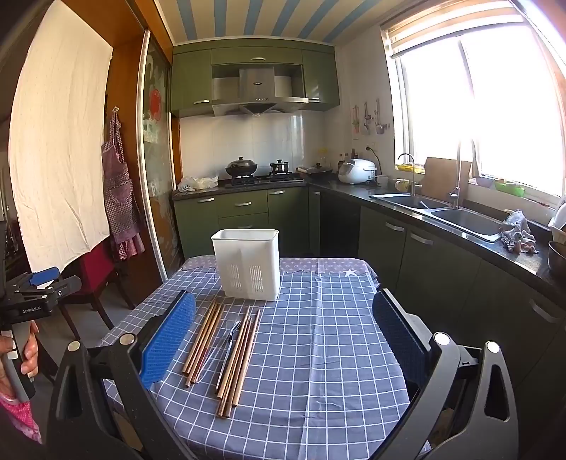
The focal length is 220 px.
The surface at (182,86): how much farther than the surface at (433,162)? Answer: Approximately 0.43 m
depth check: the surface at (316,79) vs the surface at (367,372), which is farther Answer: The surface at (316,79)
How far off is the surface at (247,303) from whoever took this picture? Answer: Approximately 0.49 m
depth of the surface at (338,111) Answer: Approximately 2.13 m
